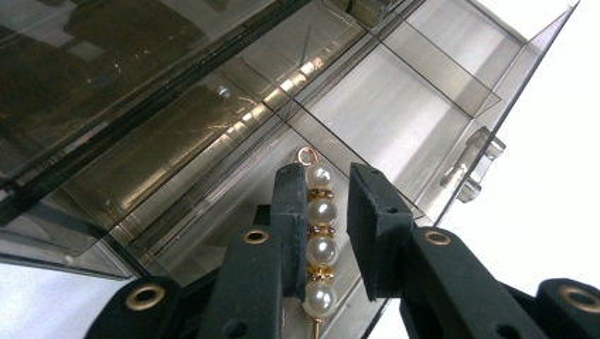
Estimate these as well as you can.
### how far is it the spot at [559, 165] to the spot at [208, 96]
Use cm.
17.1 centimetres

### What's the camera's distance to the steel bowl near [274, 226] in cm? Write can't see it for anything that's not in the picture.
can't see it

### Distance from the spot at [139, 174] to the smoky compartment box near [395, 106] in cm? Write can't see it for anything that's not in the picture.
11.6 centimetres

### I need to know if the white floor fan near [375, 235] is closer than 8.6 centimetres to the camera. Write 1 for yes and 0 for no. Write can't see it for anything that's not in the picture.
can't see it

